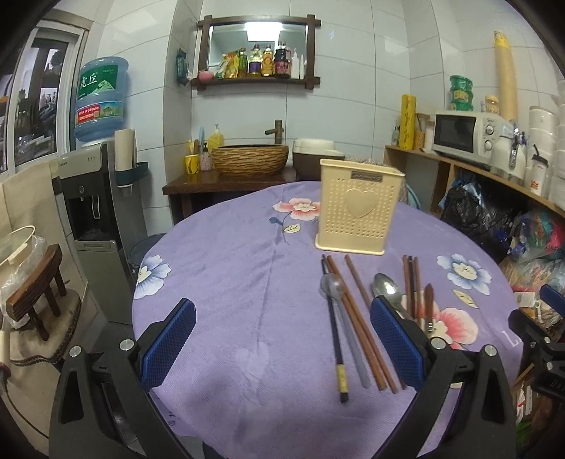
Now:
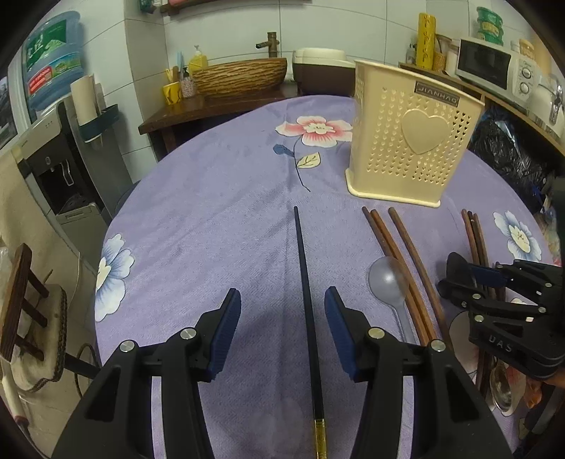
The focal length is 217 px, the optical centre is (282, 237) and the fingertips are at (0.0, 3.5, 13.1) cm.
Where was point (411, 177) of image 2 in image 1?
[356, 234]
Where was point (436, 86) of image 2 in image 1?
[365, 171]
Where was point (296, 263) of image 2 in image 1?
[274, 279]
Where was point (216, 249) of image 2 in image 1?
[227, 269]
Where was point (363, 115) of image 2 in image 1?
[322, 196]
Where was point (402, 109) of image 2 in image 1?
[344, 190]
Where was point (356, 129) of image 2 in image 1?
[321, 206]
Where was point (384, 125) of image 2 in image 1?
[333, 201]
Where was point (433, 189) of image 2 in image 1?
[375, 242]
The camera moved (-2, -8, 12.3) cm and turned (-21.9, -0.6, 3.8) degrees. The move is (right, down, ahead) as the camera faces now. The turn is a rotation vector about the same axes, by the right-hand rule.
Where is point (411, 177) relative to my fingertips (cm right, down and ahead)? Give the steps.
Same point in image 1: (356, 234)
Lens distortion: too large to triangulate
Depth by eye ≈ 21.0 cm
Right of the camera ≈ 14.7 cm
Down from the camera ≈ -6.9 cm
From the fingertips = (right, down, depth) − fingertips = (14.7, -6.9, 21.0) − (0.0, 3.5, 13.1) = (14.7, -10.4, 7.9) cm
If I closed now, would that point be between the fingertips? no
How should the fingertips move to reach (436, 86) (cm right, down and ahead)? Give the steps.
Same point in image 1: (365, 171)
Lens distortion: too large to triangulate
Depth by eye ≈ 12.3 cm
Right of the camera ≈ 14.1 cm
Down from the camera ≈ -13.8 cm
From the fingertips = (right, down, depth) − fingertips = (14.1, -13.8, 12.3) − (0.0, 3.5, 13.1) = (14.1, -17.3, -0.8) cm
If I closed now, would that point be between the fingertips? no
